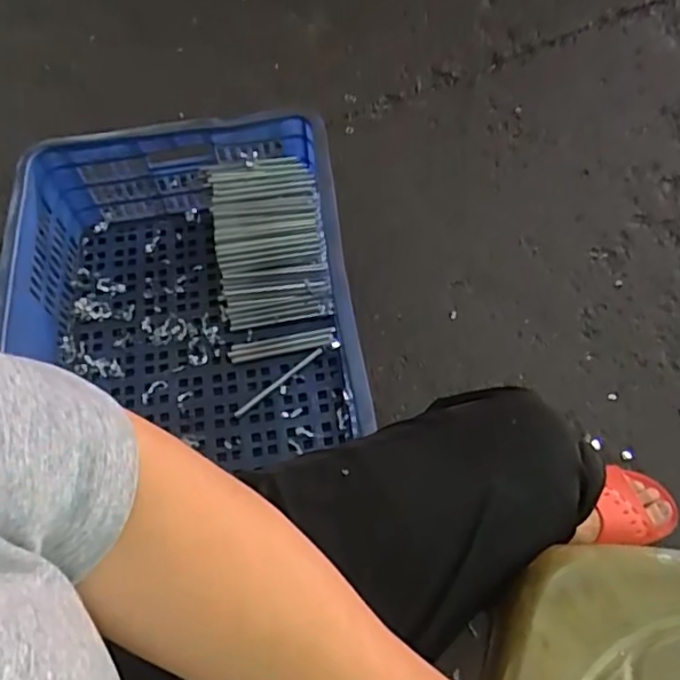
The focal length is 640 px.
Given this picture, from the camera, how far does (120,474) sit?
0.796ft

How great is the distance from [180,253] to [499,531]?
771 millimetres

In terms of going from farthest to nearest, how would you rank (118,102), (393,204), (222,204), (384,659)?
(118,102)
(393,204)
(222,204)
(384,659)

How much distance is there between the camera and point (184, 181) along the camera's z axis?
1.009 meters

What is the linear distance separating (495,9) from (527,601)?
1.307 metres

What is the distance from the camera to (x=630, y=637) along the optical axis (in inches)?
13.35

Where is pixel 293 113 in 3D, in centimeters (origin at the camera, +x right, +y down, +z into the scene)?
(-6.4, -31.2, 88.8)

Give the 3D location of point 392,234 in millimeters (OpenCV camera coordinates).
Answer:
(83, -170, 1030)

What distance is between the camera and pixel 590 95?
3.920 ft

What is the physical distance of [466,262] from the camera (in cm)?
100.2

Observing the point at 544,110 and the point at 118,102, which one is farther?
the point at 118,102

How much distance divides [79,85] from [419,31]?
74.9 centimetres

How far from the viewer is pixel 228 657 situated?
263 millimetres

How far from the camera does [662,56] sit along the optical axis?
123.3cm

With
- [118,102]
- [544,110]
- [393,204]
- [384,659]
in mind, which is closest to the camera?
[384,659]

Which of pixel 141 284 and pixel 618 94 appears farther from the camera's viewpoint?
pixel 618 94

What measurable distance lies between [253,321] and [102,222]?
315 millimetres

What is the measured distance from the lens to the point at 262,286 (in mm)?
919

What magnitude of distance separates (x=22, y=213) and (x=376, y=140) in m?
0.600

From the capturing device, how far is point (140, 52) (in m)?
1.319

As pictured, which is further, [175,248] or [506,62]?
[506,62]

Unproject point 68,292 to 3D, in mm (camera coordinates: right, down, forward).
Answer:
(-400, -70, 946)

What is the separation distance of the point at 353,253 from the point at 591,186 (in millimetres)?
425
